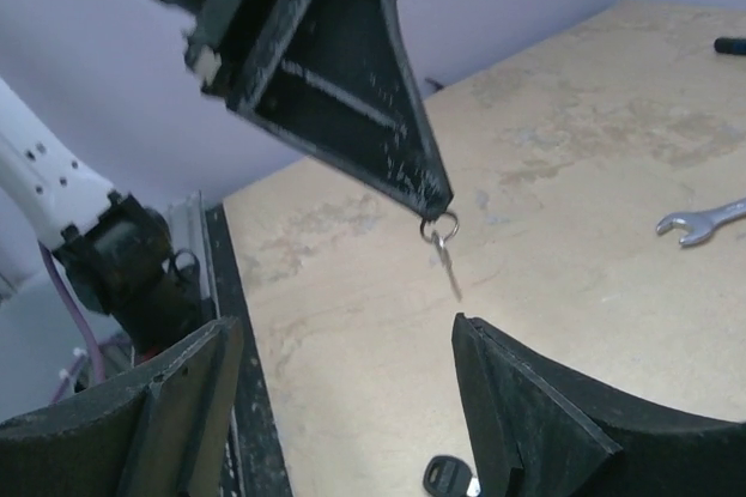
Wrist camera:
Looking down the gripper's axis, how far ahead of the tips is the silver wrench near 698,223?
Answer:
18.4 cm
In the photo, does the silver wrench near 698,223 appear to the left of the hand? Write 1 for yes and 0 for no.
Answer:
0
